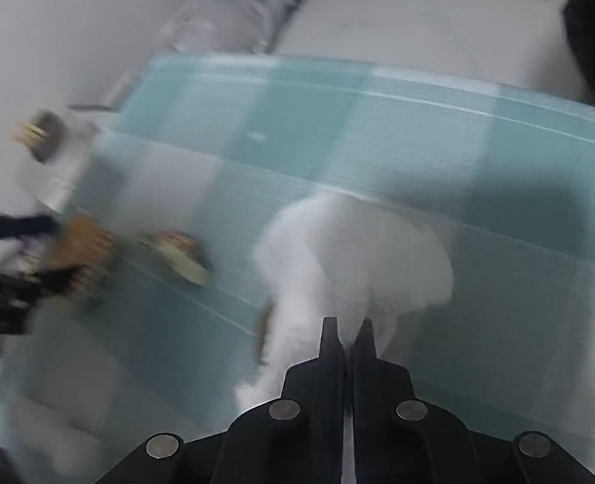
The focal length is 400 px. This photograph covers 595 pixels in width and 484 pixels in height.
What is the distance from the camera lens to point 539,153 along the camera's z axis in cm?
16.8

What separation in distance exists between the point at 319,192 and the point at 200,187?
0.276ft

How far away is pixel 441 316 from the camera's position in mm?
164

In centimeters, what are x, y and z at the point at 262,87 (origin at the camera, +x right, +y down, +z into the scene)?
(-2.6, -10.7, 26.1)

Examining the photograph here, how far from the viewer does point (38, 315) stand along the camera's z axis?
10.91 inches

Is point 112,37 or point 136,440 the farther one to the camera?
point 112,37

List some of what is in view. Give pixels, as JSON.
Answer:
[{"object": "white bag", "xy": [357, 258]}]

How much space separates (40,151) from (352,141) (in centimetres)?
83.8

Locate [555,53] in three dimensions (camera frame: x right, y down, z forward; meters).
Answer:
(0.538, -0.402, 0.636)

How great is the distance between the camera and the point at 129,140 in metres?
0.30

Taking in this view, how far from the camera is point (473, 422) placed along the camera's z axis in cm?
14.1

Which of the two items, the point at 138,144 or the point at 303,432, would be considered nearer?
the point at 303,432

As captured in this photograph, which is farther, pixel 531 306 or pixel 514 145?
pixel 514 145

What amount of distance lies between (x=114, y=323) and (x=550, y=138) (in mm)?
282

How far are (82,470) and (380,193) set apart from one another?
266 millimetres

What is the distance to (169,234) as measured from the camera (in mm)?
238

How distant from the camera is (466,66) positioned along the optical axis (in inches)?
27.85

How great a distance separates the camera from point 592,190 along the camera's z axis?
0.15m
